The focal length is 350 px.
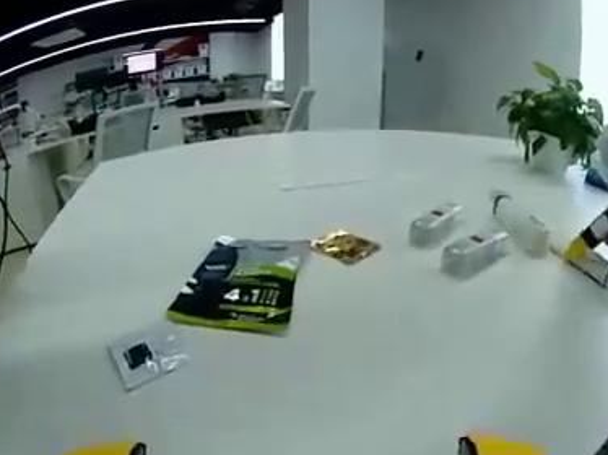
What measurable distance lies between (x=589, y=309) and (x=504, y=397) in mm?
210

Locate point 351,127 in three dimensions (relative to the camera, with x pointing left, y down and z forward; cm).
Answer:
(-44.2, -94.9, 312.8)

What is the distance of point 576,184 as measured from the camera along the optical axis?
848 millimetres

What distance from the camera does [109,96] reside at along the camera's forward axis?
14.888 ft

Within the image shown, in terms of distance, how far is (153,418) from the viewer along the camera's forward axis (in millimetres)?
197

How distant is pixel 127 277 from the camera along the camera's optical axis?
365mm

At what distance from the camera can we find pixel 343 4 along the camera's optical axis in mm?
2607

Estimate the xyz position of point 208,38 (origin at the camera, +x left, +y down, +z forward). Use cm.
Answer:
(161.1, -336.9, 520.7)

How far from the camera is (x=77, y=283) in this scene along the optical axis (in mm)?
356

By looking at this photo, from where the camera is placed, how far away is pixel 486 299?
0.319 meters

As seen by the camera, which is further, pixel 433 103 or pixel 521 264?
pixel 433 103

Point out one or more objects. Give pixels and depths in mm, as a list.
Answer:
- green packet (239,286): 338 mm
- potted plant (556,119): 772 mm
- small sachet (143,359): 248 mm
- gold packet (345,246): 416 mm
- tube (599,268): 346 mm

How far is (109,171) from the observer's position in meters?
0.867

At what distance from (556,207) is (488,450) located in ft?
2.436

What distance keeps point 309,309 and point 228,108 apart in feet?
8.385

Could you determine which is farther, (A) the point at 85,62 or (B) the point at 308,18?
(A) the point at 85,62

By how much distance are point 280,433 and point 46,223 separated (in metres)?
2.811

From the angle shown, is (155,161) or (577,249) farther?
(155,161)
